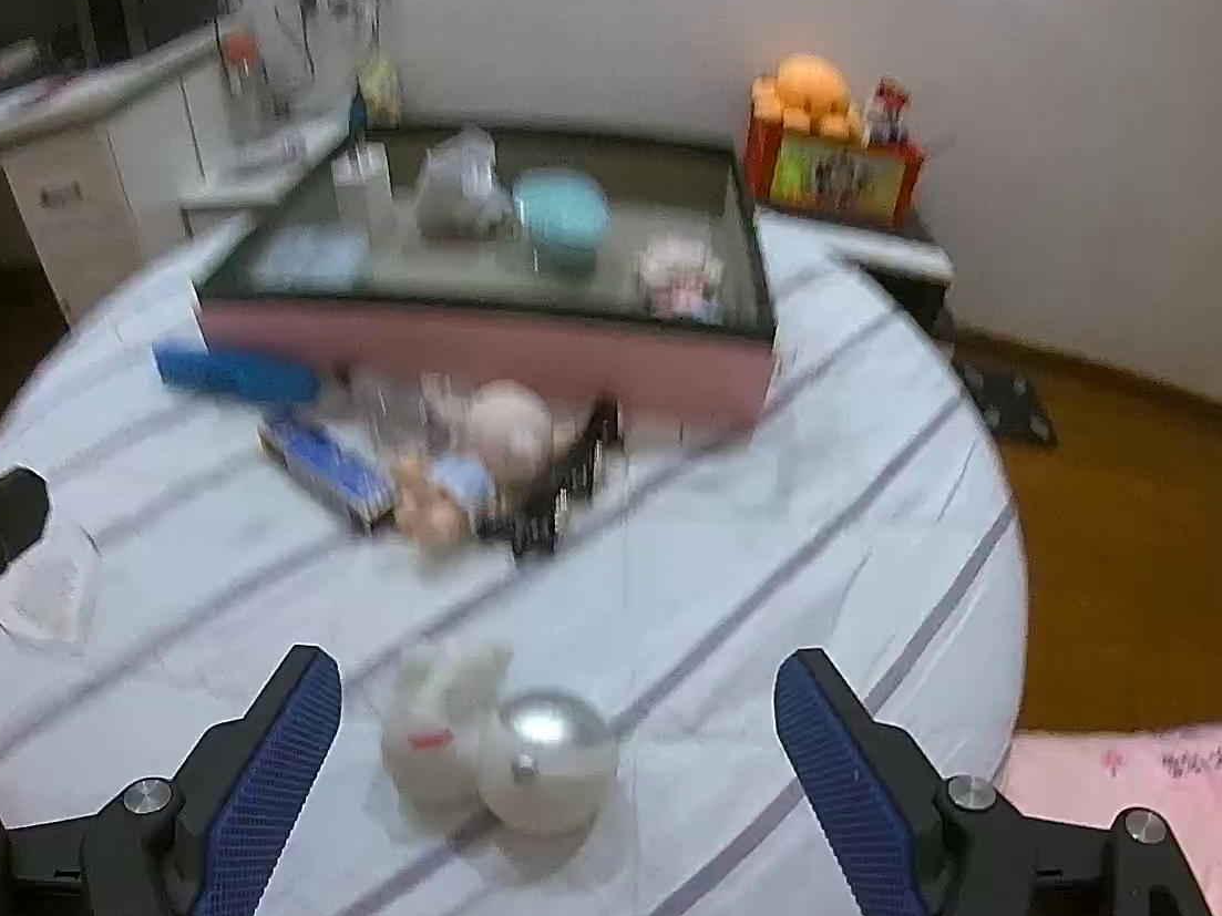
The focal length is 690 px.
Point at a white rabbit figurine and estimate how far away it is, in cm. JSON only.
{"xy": [447, 689], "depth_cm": 18.3}
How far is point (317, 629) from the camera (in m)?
0.239
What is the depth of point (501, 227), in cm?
42.1
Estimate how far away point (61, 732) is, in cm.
19.9
